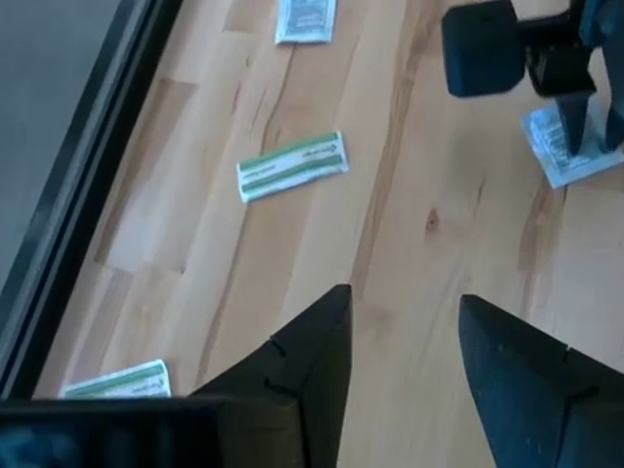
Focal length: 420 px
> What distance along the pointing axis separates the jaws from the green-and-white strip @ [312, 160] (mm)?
Measured along the approach axis, the fingertips are short of the green-and-white strip @ [312, 160] by 229 mm.
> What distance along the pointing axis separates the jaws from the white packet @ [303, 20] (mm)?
Measured along the approach axis, the fingertips are short of the white packet @ [303, 20] by 304 mm.
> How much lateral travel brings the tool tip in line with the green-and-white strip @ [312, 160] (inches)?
The lateral shift required before the jaws line up with the green-and-white strip @ [312, 160] is 2.1 in to the left.
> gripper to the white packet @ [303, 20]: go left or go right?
The side of the gripper that the white packet @ [303, 20] is on is the left.
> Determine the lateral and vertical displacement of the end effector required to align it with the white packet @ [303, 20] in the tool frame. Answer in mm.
To line the gripper up with the white packet @ [303, 20] in its own frame, it should move 65 mm to the left and 108 mm up.
